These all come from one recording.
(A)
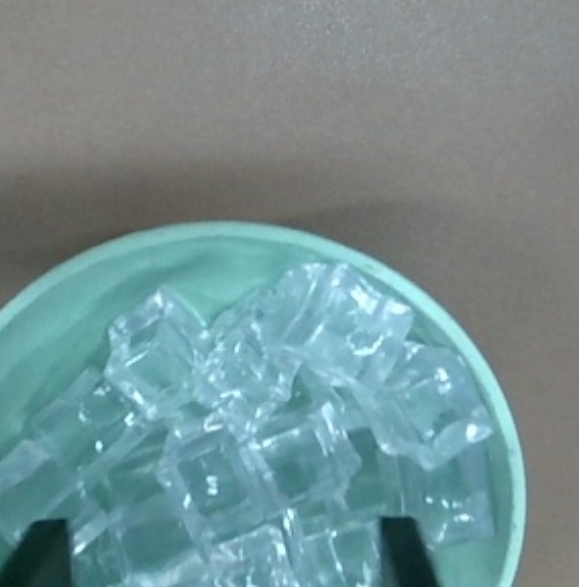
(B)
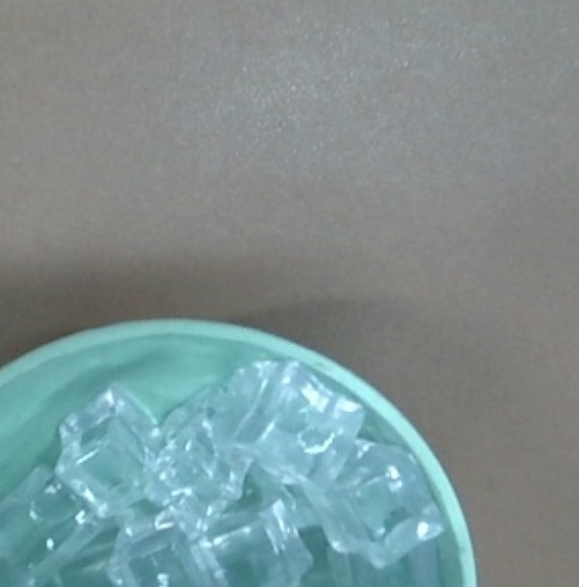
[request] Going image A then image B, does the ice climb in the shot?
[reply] No.
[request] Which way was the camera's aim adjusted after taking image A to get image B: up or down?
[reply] Up.
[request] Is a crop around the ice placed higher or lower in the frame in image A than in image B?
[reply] Higher.
